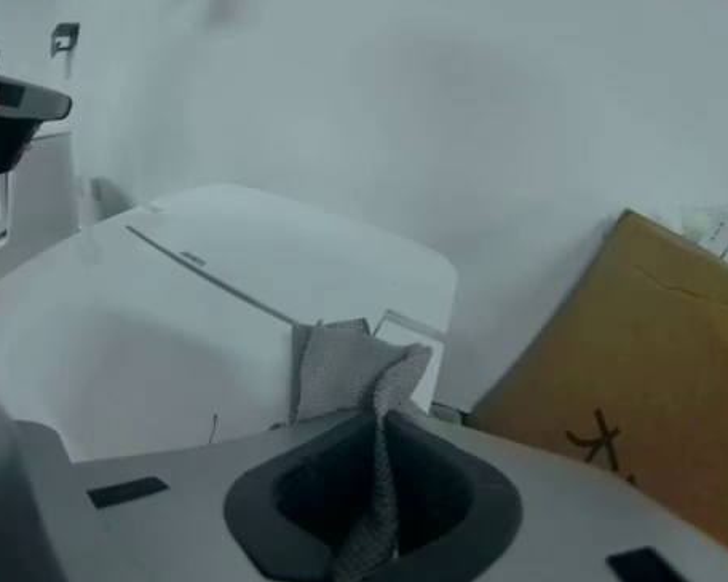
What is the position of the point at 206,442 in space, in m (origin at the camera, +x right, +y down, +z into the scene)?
(-0.073, 0.069, 0.091)

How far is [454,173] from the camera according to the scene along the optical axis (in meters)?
0.332

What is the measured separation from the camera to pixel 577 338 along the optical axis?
0.291 meters

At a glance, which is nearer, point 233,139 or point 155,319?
point 155,319

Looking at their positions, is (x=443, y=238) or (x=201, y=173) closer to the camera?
(x=443, y=238)

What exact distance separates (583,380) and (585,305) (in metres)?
0.126

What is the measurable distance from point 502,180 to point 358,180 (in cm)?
23.1

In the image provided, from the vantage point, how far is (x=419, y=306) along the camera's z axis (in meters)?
0.199

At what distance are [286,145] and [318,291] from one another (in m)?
0.356

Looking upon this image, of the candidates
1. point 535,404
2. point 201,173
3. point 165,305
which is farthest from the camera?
point 201,173

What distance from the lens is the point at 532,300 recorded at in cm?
38.3

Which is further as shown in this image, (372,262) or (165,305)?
(372,262)

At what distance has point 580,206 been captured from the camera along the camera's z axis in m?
0.279

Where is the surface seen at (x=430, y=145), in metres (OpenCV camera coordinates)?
(0.098, -0.220, 0.324)

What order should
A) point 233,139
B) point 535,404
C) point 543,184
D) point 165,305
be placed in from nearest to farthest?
point 165,305 → point 543,184 → point 535,404 → point 233,139

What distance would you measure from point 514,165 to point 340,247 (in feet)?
0.933

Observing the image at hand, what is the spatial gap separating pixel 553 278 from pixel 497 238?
0.416ft

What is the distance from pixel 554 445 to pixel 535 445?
0.145 feet

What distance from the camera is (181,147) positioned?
47.2cm

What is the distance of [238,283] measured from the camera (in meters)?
0.178

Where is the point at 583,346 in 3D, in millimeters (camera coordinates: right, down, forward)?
(318, 82, 269)

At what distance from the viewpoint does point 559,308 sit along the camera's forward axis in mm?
370

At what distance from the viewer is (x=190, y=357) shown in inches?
4.78
